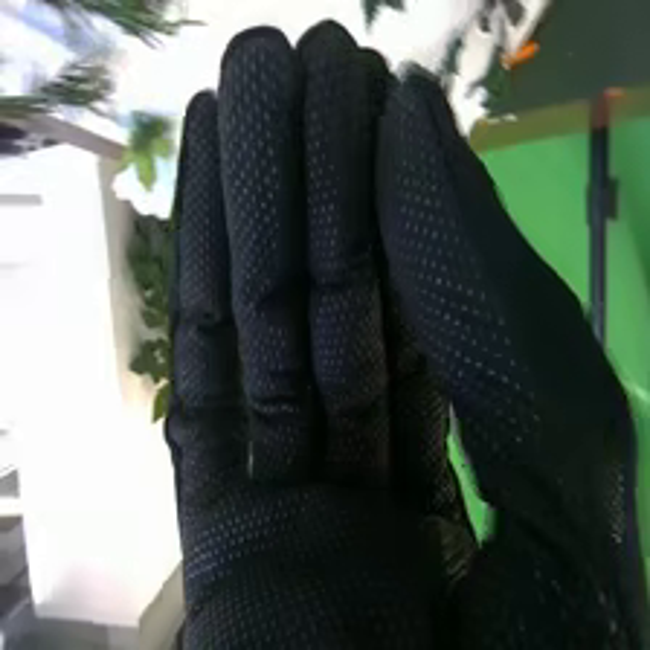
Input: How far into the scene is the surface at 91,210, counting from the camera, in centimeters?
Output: roughly 271.4 cm
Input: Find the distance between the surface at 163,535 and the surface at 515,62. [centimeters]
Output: roughly 361.3 cm
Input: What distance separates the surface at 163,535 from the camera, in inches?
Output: roughly 124.0 in
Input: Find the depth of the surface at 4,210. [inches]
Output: roughly 85.9 in
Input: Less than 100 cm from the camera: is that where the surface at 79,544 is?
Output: no
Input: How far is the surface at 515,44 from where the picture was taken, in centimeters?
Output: roughly 21.8 cm
